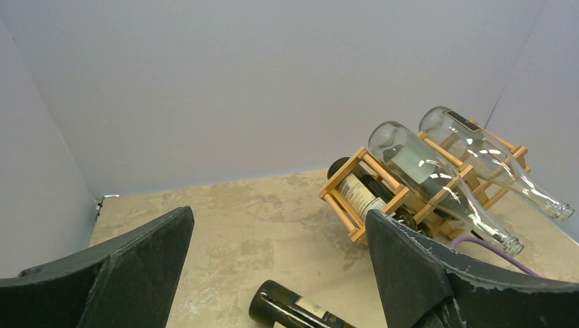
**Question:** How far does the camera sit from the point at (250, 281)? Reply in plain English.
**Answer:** Around 0.594 meters.

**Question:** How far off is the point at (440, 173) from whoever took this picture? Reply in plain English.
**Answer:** 0.488 meters or so.

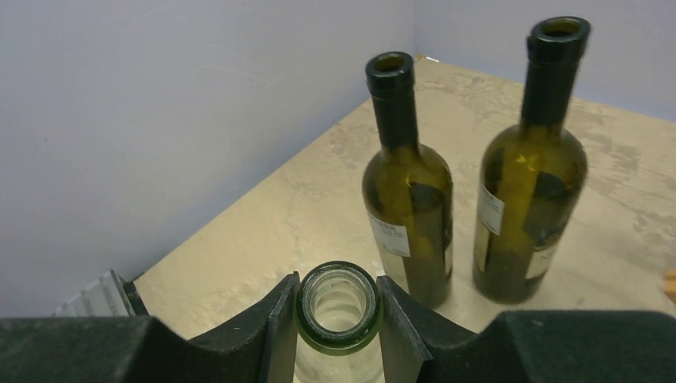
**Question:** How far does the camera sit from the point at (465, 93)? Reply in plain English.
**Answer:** Around 0.642 meters.

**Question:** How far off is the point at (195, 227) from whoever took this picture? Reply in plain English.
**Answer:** 0.607 meters or so.

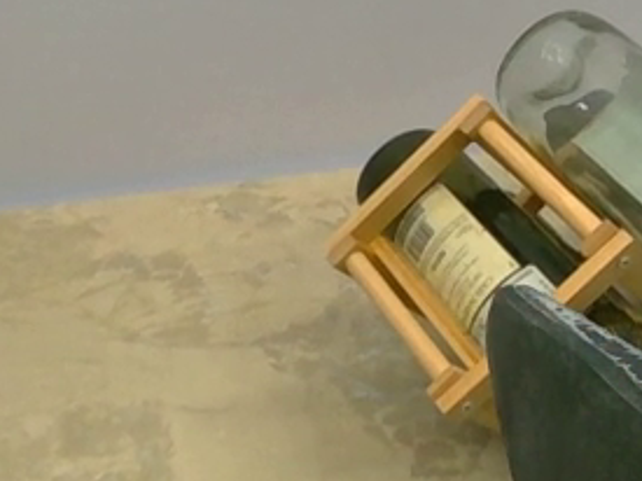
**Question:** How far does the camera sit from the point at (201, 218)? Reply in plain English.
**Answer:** Around 0.834 meters.

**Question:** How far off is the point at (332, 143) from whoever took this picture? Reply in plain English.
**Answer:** 0.895 meters or so.

